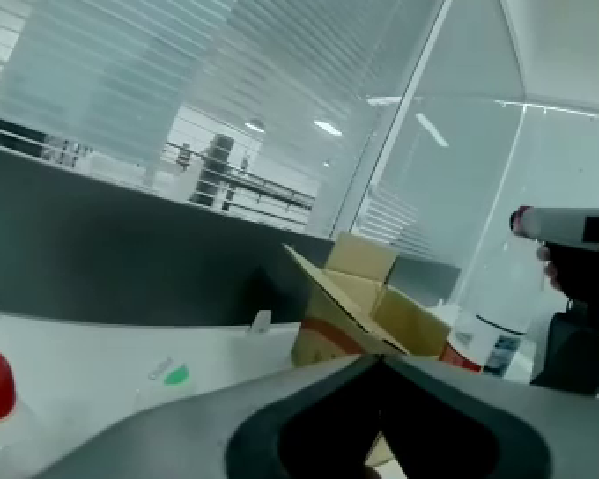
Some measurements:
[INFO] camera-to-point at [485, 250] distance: 145.7 cm
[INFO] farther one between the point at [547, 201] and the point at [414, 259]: The point at [547, 201]
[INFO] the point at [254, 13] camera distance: 43.6 cm
